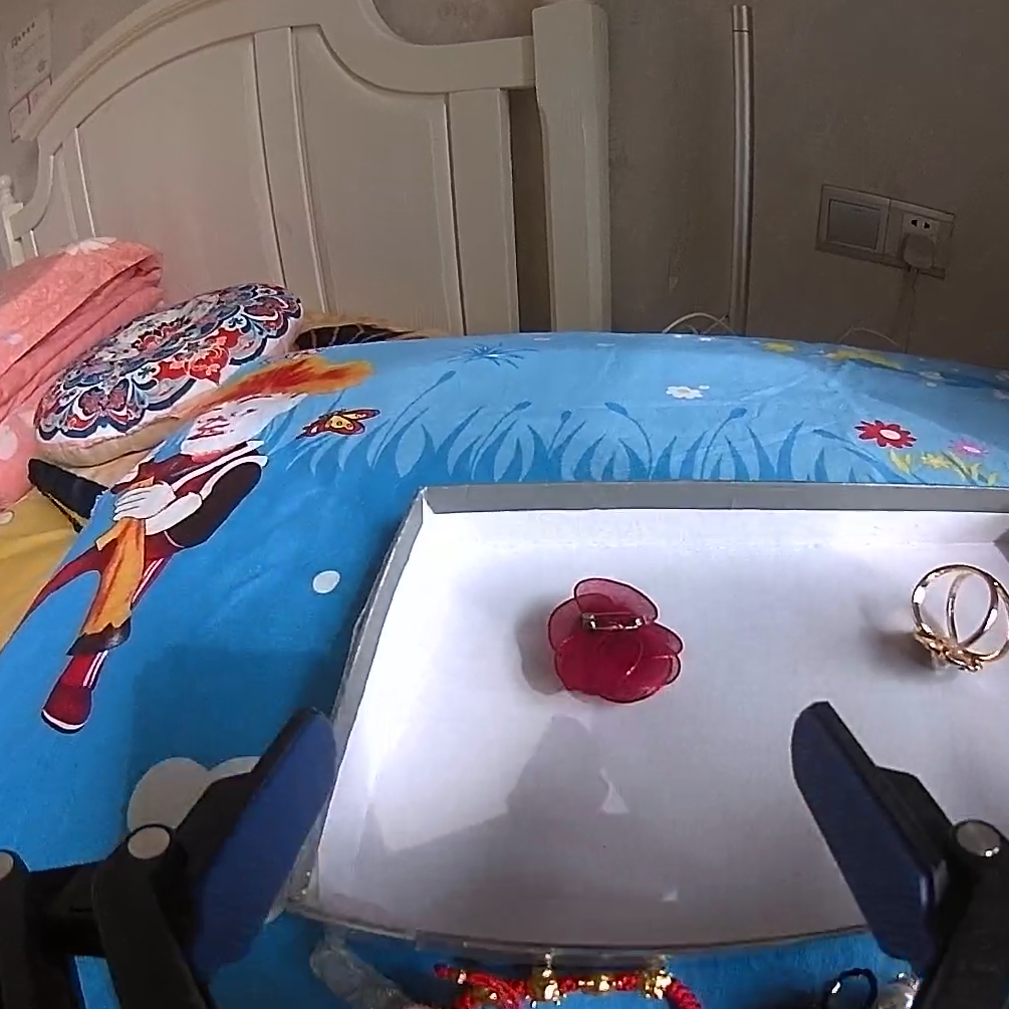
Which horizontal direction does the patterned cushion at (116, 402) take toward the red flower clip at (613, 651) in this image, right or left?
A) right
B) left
A)
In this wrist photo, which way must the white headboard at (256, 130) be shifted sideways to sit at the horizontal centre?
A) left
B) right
B)
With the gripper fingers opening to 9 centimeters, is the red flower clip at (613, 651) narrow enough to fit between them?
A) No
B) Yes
B)
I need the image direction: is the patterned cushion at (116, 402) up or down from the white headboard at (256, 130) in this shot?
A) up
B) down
B)
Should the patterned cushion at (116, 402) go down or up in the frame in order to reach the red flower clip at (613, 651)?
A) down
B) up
A)
